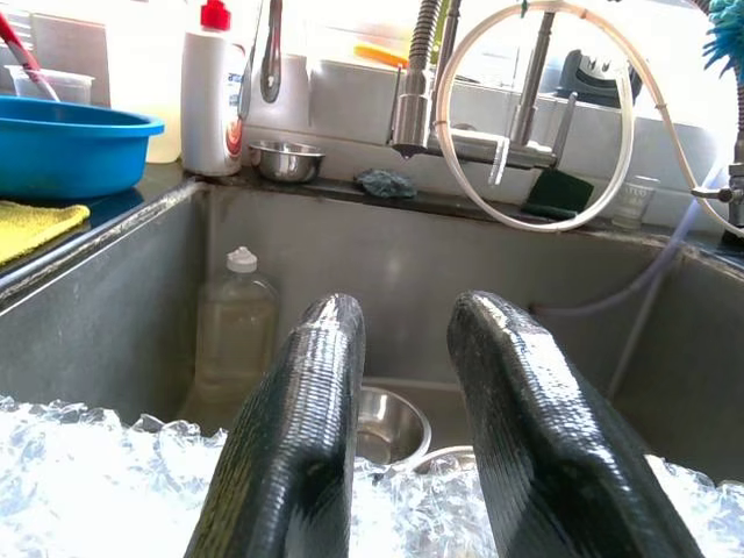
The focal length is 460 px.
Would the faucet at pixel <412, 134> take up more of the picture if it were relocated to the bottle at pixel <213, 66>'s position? no
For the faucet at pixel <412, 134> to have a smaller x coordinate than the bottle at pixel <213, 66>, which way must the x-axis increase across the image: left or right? left
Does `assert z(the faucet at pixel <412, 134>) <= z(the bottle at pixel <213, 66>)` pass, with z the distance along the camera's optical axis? yes
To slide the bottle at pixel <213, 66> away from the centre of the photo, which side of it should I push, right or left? right
